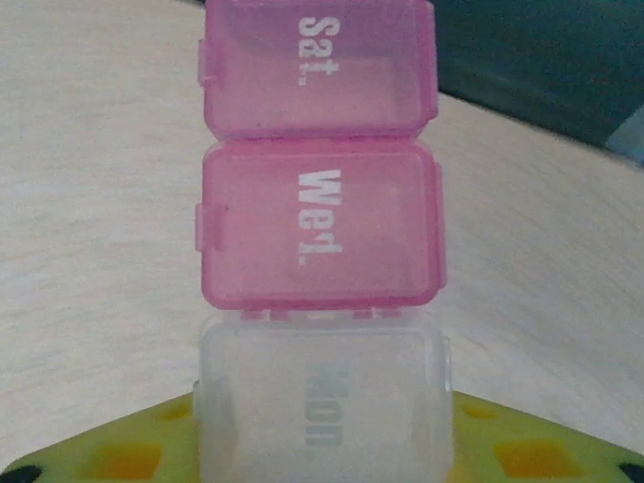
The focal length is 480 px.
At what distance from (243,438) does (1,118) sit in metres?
0.31

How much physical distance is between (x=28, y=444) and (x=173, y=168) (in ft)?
0.53

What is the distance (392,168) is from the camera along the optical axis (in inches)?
3.06

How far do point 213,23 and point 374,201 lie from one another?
39 millimetres

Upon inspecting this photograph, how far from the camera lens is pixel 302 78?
7.6 cm

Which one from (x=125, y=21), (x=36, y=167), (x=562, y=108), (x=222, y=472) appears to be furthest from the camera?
(x=125, y=21)

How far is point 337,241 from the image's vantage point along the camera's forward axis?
0.07m

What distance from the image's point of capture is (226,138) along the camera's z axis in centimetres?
7.7

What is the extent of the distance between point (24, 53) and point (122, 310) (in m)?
0.20

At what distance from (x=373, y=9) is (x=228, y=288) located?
51 mm

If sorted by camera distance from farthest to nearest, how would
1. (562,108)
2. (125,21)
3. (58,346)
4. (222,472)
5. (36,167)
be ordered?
(125,21), (562,108), (36,167), (58,346), (222,472)

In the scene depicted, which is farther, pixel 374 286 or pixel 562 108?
pixel 562 108

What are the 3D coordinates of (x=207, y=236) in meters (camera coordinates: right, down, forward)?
(-0.018, -0.001, 0.074)

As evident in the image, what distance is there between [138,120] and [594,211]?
0.30m

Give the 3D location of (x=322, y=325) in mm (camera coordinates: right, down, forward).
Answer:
(0, 12, 71)

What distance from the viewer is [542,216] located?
0.980ft

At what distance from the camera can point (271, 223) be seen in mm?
75

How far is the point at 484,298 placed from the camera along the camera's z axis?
0.27 m

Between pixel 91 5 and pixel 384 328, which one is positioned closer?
pixel 384 328

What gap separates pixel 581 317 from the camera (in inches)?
10.77

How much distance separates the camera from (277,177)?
76 millimetres

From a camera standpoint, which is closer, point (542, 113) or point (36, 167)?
point (36, 167)

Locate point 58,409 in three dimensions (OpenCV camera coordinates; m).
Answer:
(-0.128, 0.082, 0.227)
